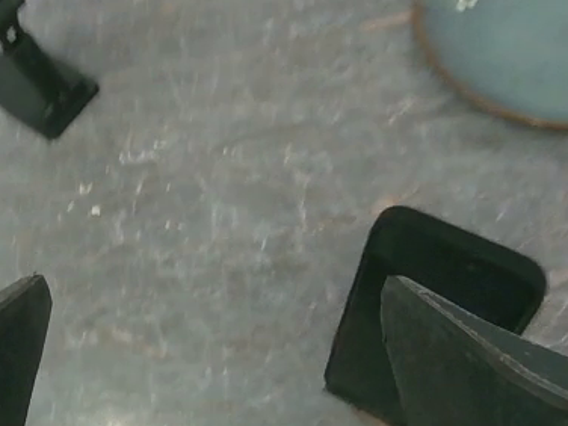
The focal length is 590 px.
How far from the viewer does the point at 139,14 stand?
54.9 cm

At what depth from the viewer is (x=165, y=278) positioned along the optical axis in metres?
0.447

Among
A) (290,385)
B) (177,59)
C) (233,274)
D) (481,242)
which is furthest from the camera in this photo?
(177,59)

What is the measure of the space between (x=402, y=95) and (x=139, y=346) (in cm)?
28.7

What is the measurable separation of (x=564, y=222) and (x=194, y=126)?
0.291 metres

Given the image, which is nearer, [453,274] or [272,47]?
[453,274]

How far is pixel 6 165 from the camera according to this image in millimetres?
497

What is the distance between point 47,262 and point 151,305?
98mm

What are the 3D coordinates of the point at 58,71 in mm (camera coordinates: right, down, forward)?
(-207, -130, 522)

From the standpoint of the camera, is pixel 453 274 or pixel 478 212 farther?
pixel 478 212

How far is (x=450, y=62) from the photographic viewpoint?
47.9 centimetres

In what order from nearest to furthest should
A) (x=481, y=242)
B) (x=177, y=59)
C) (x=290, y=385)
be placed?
(x=481, y=242) < (x=290, y=385) < (x=177, y=59)

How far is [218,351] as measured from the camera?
0.423 meters

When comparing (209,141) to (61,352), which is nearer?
(61,352)

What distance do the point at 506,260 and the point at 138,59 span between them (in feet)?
1.286

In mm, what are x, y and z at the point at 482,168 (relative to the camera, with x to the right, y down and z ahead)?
(148, -34, 461)

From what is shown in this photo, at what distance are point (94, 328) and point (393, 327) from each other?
0.343 metres

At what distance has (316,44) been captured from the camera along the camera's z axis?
1.697 feet

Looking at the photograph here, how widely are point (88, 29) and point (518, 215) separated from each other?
411 mm

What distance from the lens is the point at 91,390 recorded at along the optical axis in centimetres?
41.9

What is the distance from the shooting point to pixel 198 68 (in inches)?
20.41

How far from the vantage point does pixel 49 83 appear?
1.561ft

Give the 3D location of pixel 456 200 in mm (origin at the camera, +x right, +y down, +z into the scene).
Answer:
(127, -10, 453)
